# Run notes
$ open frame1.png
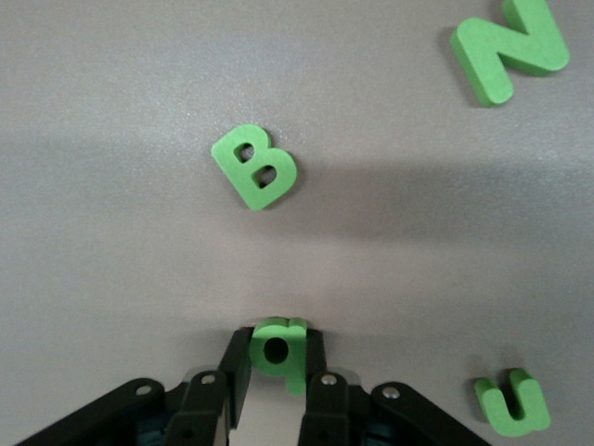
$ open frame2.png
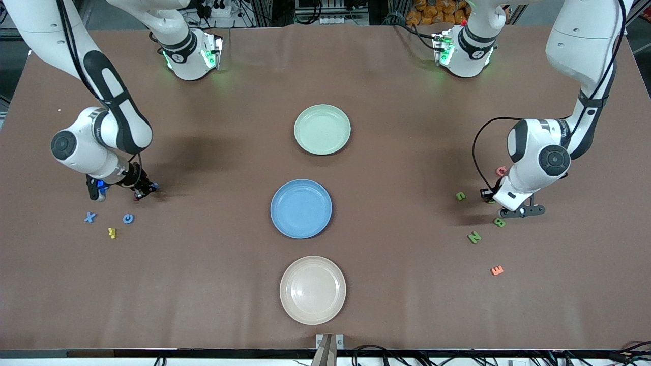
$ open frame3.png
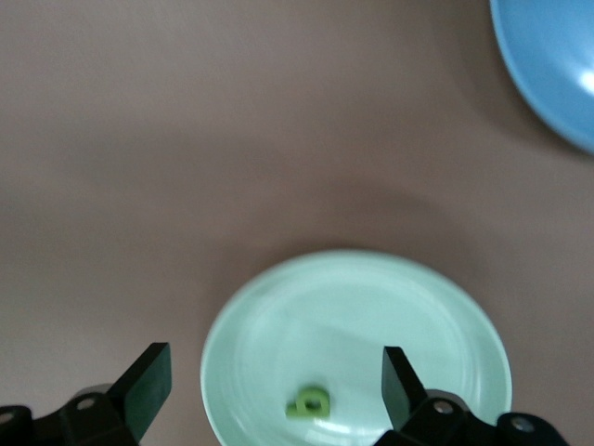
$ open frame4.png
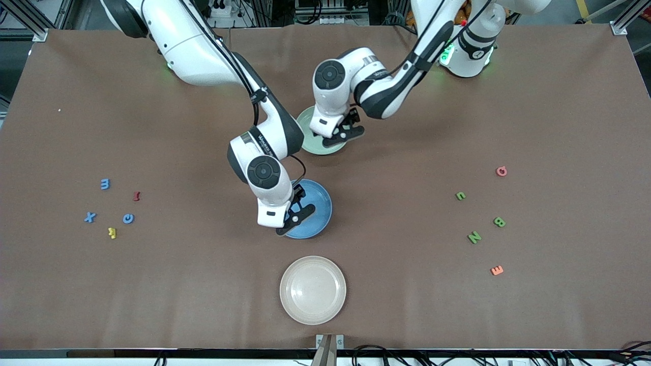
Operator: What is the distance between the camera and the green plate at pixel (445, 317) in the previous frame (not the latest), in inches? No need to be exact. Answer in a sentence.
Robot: The green plate at pixel (445, 317) in the previous frame (not the latest) appears at a camera distance of 9 inches.
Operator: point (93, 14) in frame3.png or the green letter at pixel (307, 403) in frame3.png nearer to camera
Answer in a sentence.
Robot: Of point (93, 14) in frame3.png and the green letter at pixel (307, 403) in frame3.png, the camera is closer to point (93, 14) in frame3.png.
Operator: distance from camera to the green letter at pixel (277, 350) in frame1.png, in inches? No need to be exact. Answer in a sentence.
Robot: The depth of the green letter at pixel (277, 350) in frame1.png is 6 inches.
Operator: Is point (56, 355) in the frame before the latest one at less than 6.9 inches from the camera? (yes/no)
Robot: No.
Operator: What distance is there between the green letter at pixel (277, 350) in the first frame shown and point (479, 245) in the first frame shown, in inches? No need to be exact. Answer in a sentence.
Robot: Measured in 3D, the distance from the green letter at pixel (277, 350) in the first frame shown to point (479, 245) in the first frame shown is 4 inches.
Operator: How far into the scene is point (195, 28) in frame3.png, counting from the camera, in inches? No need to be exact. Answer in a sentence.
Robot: Relative to the camera, point (195, 28) in frame3.png sits at a depth of 8 inches.
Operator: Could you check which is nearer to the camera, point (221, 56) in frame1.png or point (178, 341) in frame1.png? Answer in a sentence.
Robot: Between point (221, 56) in frame1.png and point (178, 341) in frame1.png, the one more in the foreground is point (221, 56) in frame1.png.
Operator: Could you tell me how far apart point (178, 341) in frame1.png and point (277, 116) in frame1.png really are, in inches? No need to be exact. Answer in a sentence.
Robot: The direct distance between point (178, 341) in frame1.png and point (277, 116) in frame1.png works out to 4 inches.
